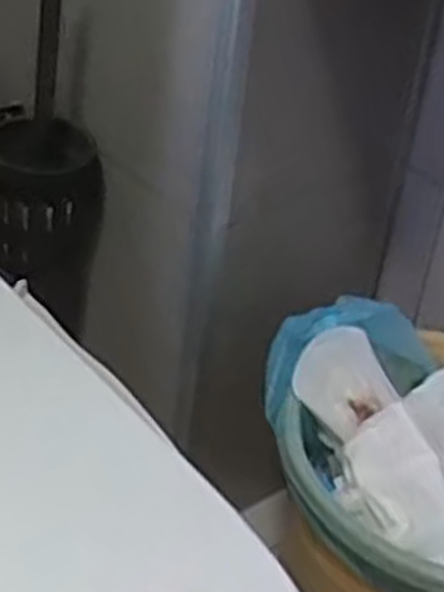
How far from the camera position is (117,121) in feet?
2.633

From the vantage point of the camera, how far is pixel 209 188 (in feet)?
2.456

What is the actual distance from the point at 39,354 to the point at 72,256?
0.245 meters

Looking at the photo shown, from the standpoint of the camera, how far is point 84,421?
2.036ft

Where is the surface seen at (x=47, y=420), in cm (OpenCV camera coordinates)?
(-11.1, 7.8, 62.1)

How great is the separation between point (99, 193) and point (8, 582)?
0.362 m

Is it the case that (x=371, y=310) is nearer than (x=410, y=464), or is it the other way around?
(x=410, y=464)

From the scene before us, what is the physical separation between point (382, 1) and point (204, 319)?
315 mm

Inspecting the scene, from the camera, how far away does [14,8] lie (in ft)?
2.629

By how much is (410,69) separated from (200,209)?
238 mm

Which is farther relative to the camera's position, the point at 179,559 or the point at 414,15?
the point at 414,15

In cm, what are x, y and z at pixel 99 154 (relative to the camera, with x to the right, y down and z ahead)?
(-10.7, -12.4, 83.1)

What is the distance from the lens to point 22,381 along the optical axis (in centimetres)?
62.3

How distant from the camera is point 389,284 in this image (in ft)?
3.059

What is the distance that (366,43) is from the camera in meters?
0.839

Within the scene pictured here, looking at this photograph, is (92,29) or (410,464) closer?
(410,464)

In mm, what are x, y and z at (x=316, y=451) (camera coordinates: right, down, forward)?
(75, 122, 782)

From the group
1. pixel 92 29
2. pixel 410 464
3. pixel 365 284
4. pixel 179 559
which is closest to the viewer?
pixel 179 559

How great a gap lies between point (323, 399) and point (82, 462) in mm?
232

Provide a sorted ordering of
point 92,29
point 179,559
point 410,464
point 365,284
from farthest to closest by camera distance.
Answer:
point 365,284
point 92,29
point 410,464
point 179,559

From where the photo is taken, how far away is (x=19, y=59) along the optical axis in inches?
32.33

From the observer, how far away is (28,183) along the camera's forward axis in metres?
0.794

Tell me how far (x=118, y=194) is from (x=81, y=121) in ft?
0.237
